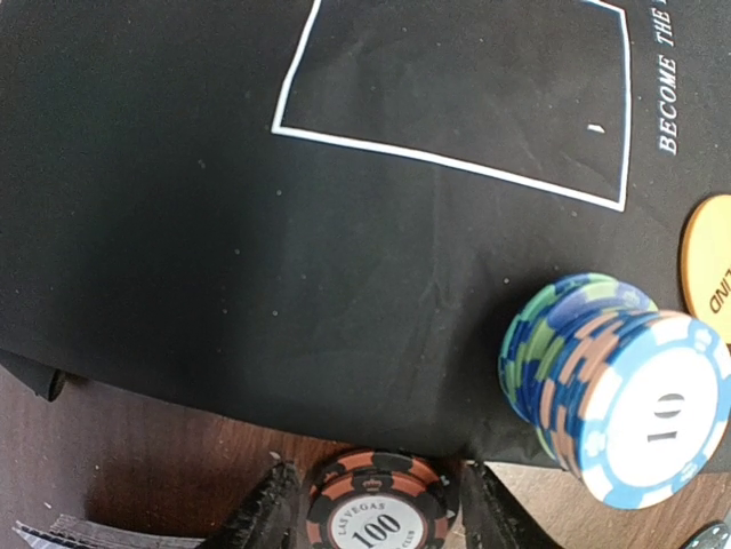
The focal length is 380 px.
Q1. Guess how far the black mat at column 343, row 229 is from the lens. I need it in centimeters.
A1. 9.0

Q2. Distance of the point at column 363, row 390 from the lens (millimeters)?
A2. 92

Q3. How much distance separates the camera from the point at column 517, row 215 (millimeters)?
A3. 91

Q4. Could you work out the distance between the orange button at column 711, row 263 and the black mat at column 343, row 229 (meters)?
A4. 0.111

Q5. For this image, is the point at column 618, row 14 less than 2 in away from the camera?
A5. no

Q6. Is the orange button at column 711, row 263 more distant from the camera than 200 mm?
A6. no

